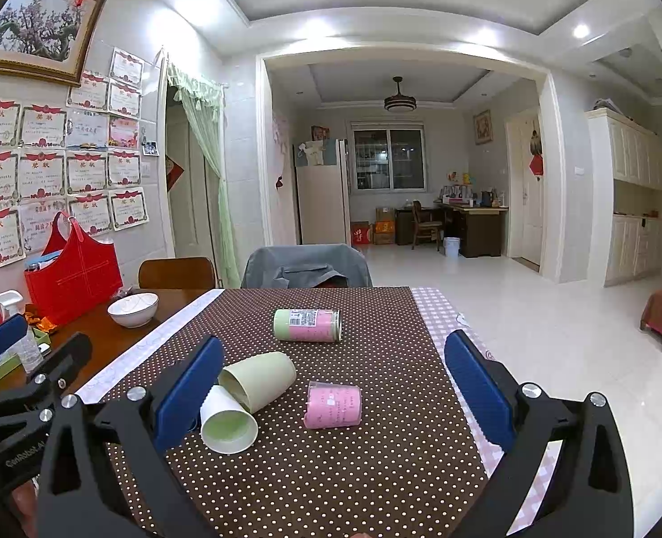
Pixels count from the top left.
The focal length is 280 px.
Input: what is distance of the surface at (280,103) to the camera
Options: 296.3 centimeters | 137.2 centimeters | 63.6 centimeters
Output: 296.3 centimeters
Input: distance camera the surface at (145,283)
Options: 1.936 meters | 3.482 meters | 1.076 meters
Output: 1.076 meters
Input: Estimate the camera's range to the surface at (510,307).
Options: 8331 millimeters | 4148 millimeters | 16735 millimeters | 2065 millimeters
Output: 2065 millimeters
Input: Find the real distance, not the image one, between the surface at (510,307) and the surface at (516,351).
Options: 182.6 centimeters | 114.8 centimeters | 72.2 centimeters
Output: 72.2 centimeters
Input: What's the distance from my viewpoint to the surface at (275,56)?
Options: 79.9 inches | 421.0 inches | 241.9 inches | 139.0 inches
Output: 79.9 inches
